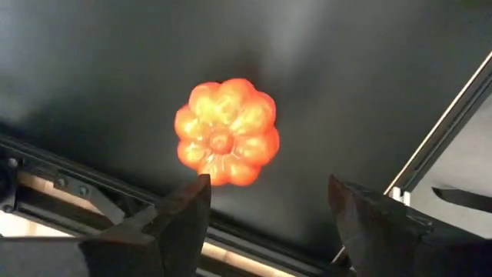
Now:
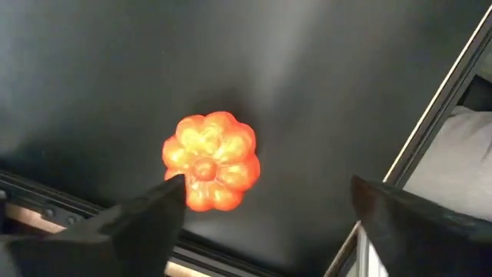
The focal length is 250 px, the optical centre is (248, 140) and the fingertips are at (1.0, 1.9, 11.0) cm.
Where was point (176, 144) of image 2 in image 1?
[189, 113]
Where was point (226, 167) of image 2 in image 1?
[243, 139]
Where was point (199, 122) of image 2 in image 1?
[214, 90]
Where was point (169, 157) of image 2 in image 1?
[182, 128]
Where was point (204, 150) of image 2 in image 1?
[219, 121]
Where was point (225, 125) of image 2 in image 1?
[243, 94]
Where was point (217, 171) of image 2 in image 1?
[233, 144]
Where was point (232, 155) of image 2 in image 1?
[250, 126]
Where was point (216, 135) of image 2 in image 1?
[233, 105]
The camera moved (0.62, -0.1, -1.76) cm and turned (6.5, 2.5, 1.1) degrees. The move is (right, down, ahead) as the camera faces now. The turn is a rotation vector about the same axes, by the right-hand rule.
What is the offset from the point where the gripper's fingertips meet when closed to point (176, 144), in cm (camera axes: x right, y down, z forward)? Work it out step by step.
In image 1: (189, 113)
Lens distortion: small
Corrected for the turn = (189, 113) rotated by (-6.5, -2.5, -1.1) degrees = (177, 143)
Disparity in x = 177 - 176 = 1 px, too small to triangulate
Depth by eye: about 19.0 cm
Right of the camera = (x - centre x) * depth / focal length = (176 - 248) * 19.0 / 250 = -5.5 cm
Down from the camera = (y - centre y) * depth / focal length = (144 - 140) * 19.0 / 250 = 0.3 cm
Offset = (right, down, depth) - fingertips = (-5.5, 0.3, 19.0) - (1.0, 1.9, 11.0) = (-6.5, -1.6, 8.0) cm
Is that point where the fingertips would close? no
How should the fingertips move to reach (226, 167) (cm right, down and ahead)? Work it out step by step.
In image 1: (243, 139)
Lens distortion: small
Corrected for the turn = (243, 139) rotated by (-6.5, -2.5, -1.1) degrees = (232, 168)
Disparity in x = 232 - 226 = 6 px, too small to triangulate
Depth by eye: about 18.5 cm
Right of the camera = (x - centre x) * depth / focal length = (226 - 248) * 18.5 / 250 = -1.6 cm
Down from the camera = (y - centre y) * depth / focal length = (167 - 140) * 18.5 / 250 = 2.0 cm
Offset = (right, down, depth) - fingertips = (-1.6, 2.0, 18.5) - (1.0, 1.9, 11.0) = (-2.6, 0.1, 7.5) cm
Is that point where the fingertips would close? no
